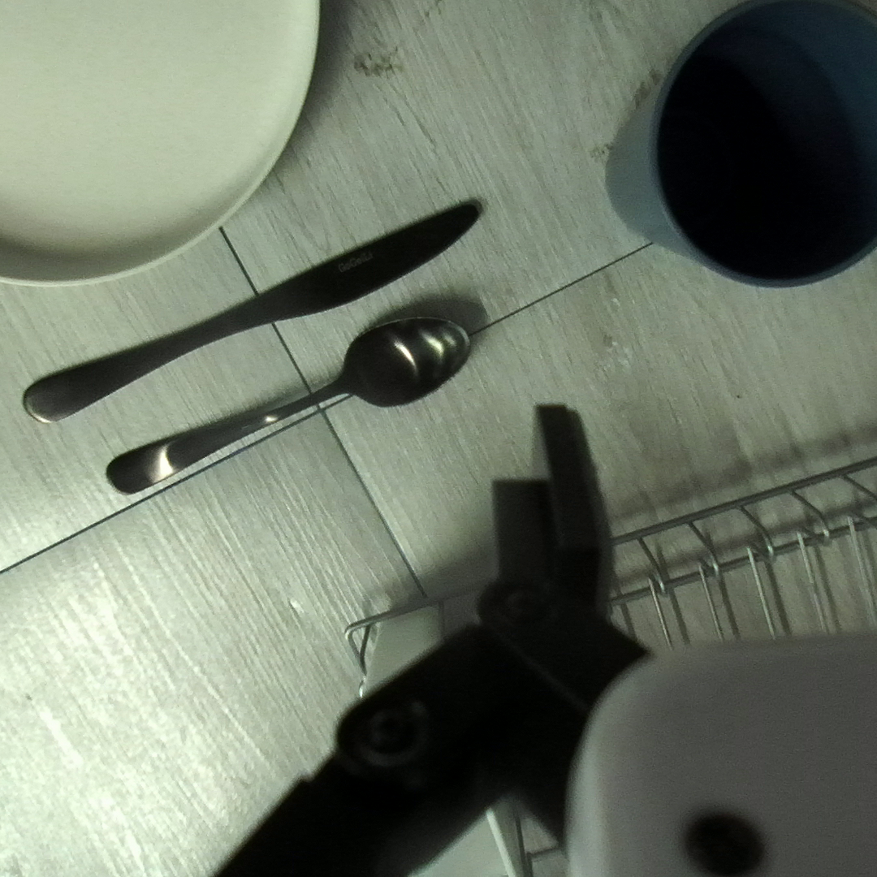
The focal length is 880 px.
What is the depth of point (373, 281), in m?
0.424
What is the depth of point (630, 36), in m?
0.405
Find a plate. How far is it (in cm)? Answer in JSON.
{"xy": [46, 135], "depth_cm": 40.7}
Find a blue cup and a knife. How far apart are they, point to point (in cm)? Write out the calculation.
Blue cup: pixel (766, 159), depth: about 38.7 cm
Knife: pixel (344, 278), depth: about 42.3 cm
Offset across the image: about 19.7 cm
Depth offset = 42.3 - 38.7 = 3.6 cm
Total distance = sqrt(offset across the image^2 + depth offset^2) = sqrt(19.7^2 + 3.6^2) = 20.0 cm
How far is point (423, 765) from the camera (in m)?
0.096
